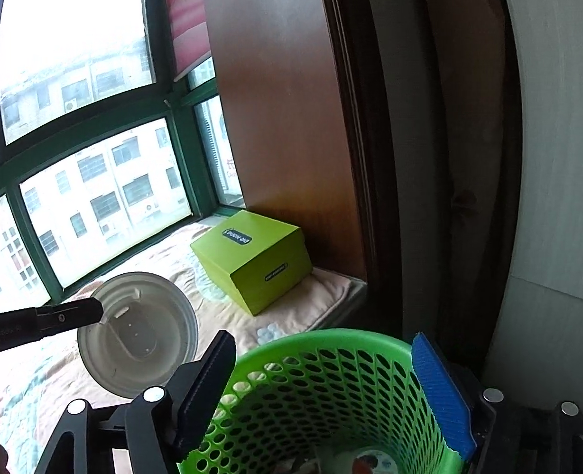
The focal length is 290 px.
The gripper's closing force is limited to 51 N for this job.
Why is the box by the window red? It isn't red; it's green.
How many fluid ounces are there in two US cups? Two US cups hold 16 US fluid ounces.
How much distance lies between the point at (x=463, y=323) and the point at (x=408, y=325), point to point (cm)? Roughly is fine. 26 centimetres
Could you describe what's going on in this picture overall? A gripper with black and blue fingers reaches into a room beside a window that looks out on pale buildings. Around it are several household items, some resting on a light patterned cloth by the window. A tall dark brown panel stands near the middle of the view.
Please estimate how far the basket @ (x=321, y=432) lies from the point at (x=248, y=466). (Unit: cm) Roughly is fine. 13 centimetres
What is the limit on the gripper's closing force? 51 N
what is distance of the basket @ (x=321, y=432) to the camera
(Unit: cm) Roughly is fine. 37 centimetres
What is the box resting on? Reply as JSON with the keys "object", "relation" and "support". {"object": "box", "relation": "on", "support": "light patterned cloth"}
